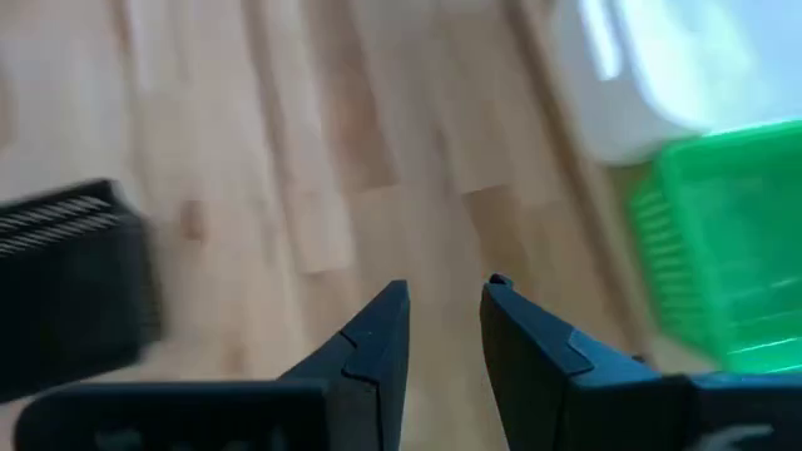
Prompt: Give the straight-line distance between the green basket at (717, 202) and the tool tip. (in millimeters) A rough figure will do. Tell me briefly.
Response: The green basket sits 237 millimeters from the gripper's fingertips.

